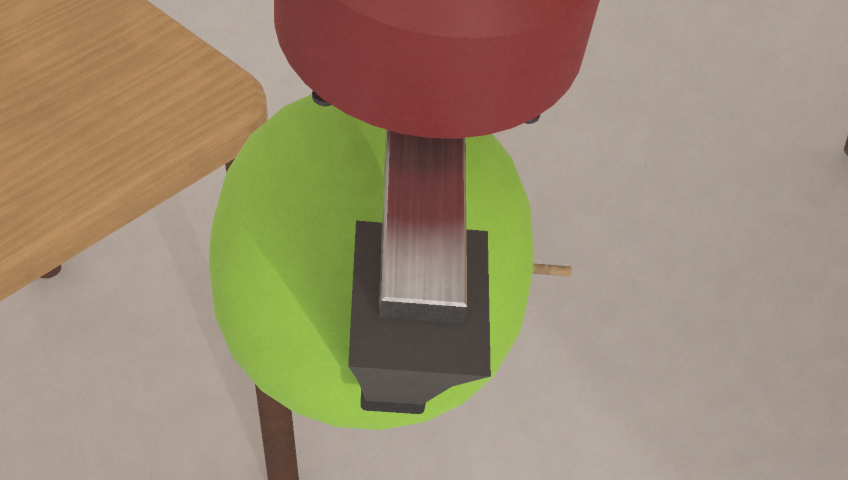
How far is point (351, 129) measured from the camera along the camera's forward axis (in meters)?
0.30

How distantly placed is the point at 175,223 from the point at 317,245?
1241 mm

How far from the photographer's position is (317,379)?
0.997 ft

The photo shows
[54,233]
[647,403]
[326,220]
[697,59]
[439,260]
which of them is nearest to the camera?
[439,260]

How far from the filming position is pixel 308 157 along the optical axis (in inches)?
11.84

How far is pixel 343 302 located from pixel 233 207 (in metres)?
0.04

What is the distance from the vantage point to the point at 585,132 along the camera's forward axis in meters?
1.61

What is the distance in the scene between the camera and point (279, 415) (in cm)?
117.6

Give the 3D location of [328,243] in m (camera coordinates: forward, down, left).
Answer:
(0.293, 0.001, 0.020)

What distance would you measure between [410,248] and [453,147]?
0.03 m

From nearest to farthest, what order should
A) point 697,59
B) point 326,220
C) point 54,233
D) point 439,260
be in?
point 439,260 < point 326,220 < point 54,233 < point 697,59

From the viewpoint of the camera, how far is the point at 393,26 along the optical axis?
0.768 ft

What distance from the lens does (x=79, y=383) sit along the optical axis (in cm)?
135.8

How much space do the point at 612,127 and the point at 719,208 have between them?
16.9 centimetres

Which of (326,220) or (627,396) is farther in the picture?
(627,396)

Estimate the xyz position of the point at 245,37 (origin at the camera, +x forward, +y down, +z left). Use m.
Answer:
(1.735, -0.252, 0.222)

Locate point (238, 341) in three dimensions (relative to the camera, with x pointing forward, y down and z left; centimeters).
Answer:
(31.2, 2.3, 4.2)

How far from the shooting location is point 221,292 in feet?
1.02

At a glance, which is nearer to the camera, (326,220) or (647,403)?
(326,220)

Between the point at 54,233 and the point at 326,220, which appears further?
the point at 54,233

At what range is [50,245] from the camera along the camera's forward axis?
0.86m

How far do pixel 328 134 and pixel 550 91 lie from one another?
0.06m
